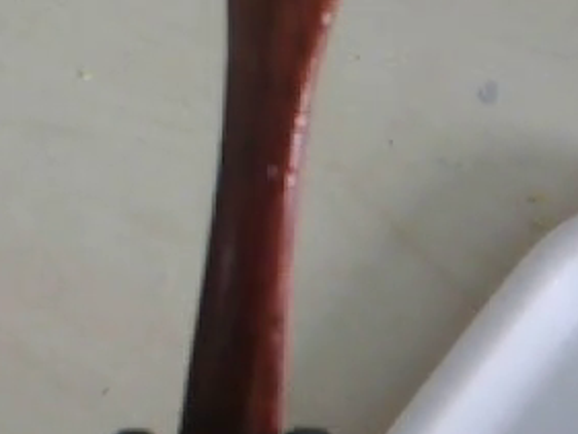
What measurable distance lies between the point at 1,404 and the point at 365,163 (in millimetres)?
99

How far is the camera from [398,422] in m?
0.213

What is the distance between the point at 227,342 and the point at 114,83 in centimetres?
13.3

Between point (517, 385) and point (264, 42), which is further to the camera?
point (517, 385)

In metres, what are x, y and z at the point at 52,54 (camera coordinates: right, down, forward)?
(-0.053, -0.037, 0.226)

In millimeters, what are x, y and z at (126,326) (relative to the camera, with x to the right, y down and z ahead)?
(-36, 24, 225)

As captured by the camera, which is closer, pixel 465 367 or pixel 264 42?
pixel 264 42

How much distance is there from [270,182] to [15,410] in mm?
148

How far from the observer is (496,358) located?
209mm

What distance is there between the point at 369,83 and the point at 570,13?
0.139 feet

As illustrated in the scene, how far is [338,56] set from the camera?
0.218 m

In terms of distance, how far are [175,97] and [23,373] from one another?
0.235 ft

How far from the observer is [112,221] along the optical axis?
0.737 feet

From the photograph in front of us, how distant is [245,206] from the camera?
0.334 ft

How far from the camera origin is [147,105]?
0.223 m

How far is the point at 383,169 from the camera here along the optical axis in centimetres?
21.7

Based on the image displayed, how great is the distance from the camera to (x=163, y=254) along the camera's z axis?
0.223 metres

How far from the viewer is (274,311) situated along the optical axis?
0.103 metres

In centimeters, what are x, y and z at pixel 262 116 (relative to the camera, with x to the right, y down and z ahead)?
(-0.3, -1.0, 10.1)

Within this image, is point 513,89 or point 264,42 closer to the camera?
point 264,42
